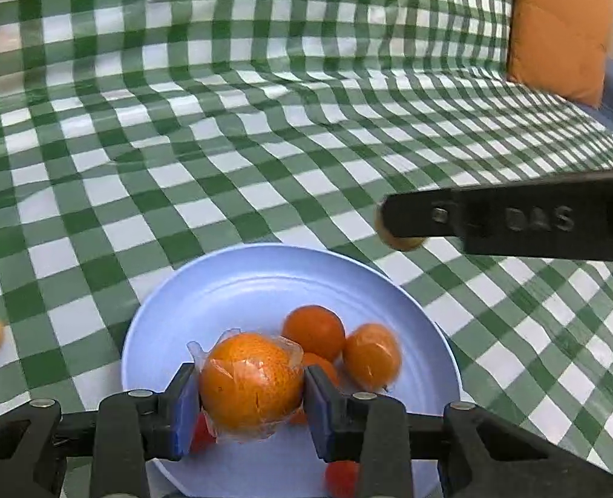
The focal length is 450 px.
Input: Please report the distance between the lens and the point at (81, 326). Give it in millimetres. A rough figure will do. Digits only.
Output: 258
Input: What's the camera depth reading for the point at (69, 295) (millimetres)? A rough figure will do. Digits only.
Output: 271
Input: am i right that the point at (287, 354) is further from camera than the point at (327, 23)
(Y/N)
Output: N
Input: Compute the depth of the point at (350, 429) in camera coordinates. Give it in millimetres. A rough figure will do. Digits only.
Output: 96
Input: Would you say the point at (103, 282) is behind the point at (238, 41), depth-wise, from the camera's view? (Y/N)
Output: N
